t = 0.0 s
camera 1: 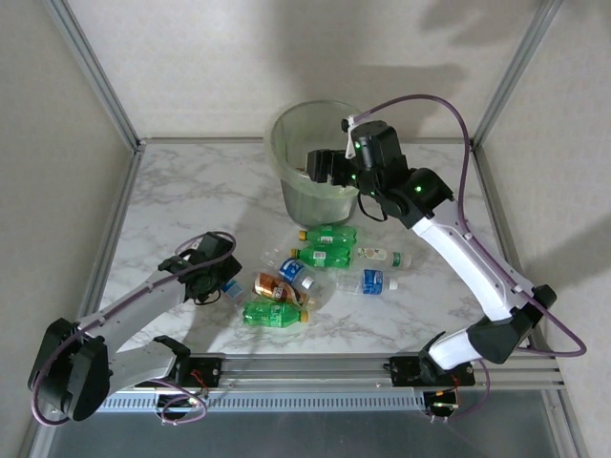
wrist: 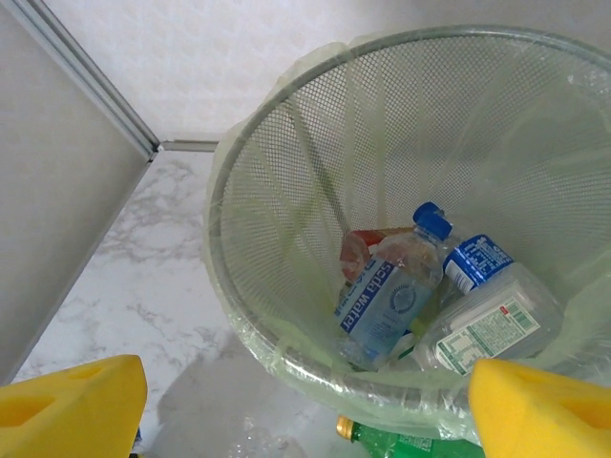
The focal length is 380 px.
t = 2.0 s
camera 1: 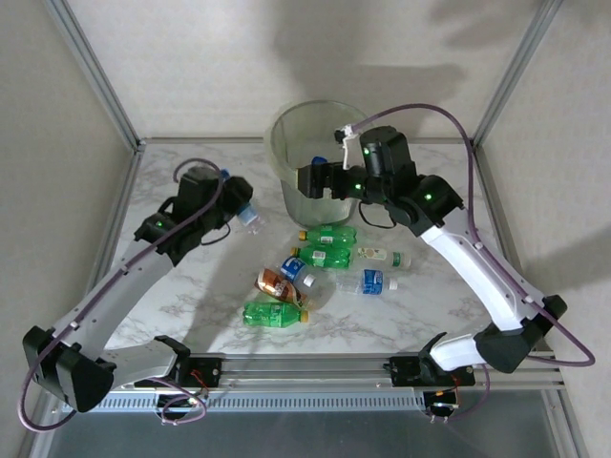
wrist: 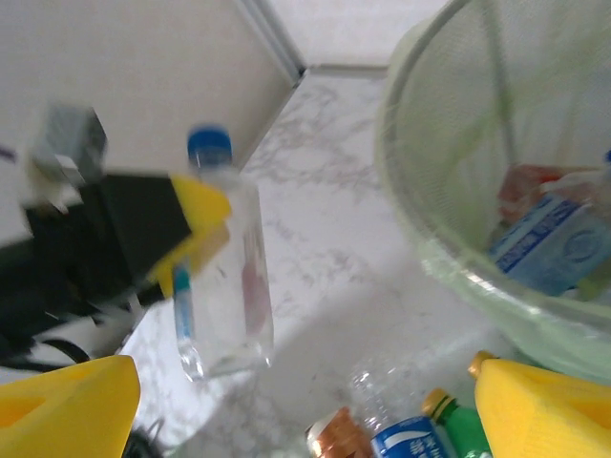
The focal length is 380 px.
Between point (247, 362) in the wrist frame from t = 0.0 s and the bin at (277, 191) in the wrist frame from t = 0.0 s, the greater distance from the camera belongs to point (247, 362) in the wrist frame from t = 0.0 s.
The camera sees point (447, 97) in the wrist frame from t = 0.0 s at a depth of 0.31 meters.
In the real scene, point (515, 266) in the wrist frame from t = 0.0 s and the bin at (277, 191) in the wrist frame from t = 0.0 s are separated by 0.22 meters, point to point.
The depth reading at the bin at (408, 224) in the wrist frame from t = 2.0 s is 0.19 meters.
